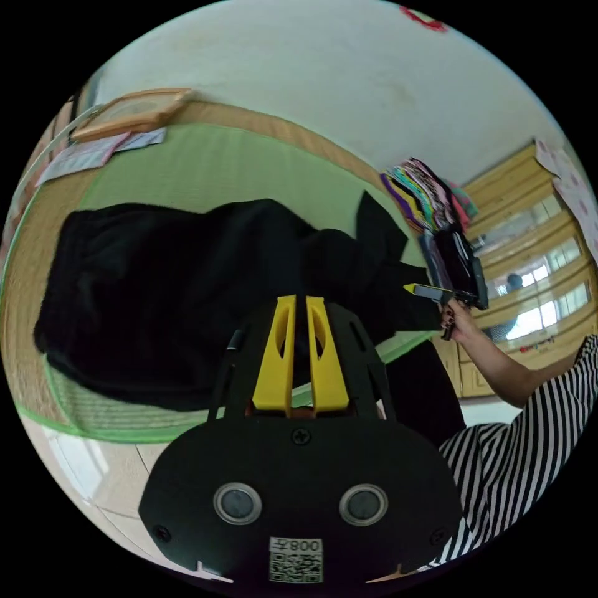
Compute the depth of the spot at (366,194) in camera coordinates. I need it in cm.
~64.7 centimetres.

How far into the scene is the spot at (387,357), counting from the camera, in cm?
~39.2 centimetres.

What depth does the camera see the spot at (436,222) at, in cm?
~80.5 centimetres.

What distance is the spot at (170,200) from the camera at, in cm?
~24.5 centimetres.

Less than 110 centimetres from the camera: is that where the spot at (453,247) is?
Yes.

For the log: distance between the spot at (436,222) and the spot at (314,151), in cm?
~81.9 centimetres.

